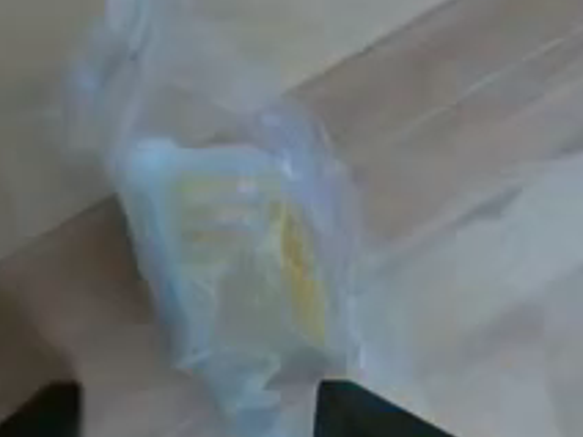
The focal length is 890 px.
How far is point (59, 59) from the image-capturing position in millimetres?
86

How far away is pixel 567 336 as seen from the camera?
0.136 meters

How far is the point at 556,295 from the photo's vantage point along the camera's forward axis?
0.131 meters

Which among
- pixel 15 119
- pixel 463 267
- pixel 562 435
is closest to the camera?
pixel 15 119

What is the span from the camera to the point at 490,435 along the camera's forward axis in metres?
0.138

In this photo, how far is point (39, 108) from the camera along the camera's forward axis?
0.285 feet

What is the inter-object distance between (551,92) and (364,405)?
4.5 centimetres

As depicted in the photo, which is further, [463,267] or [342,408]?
[463,267]

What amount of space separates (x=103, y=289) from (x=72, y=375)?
0.45 inches

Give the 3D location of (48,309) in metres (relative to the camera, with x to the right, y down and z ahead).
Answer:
(-0.026, 0.010, 0.094)

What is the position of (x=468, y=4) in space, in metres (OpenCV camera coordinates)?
(0.019, -0.023, 0.105)

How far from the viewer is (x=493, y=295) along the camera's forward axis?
4.95 inches

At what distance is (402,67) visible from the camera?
4.10 inches

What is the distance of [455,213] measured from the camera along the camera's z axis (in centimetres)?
11.7

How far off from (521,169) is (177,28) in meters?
0.050

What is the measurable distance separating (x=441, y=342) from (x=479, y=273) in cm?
1.1

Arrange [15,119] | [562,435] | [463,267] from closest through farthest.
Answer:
[15,119] → [463,267] → [562,435]

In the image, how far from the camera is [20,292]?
91 millimetres

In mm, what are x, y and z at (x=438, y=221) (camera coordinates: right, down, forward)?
(17, 0, 116)

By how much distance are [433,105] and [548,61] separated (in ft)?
0.051

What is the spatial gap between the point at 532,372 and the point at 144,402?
0.193 feet

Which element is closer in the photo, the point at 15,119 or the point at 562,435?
the point at 15,119
